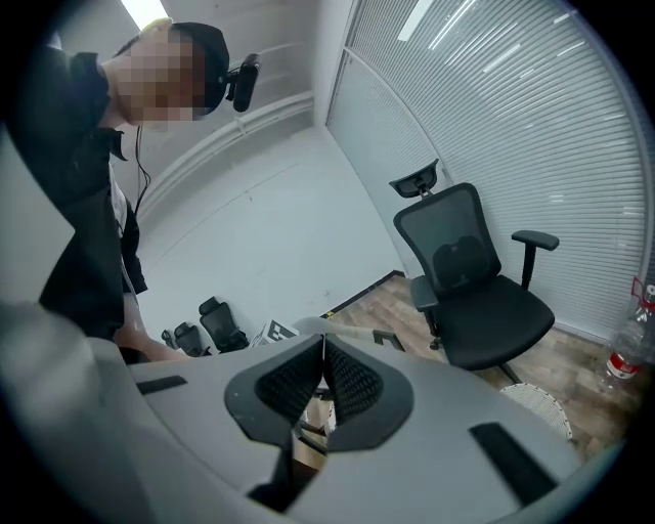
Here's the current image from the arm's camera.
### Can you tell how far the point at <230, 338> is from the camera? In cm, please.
177 centimeters

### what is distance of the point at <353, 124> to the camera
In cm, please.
131 centimeters

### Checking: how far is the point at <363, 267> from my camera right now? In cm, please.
223 centimeters

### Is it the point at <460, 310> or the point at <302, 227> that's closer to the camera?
the point at <460, 310>

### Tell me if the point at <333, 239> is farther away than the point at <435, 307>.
yep

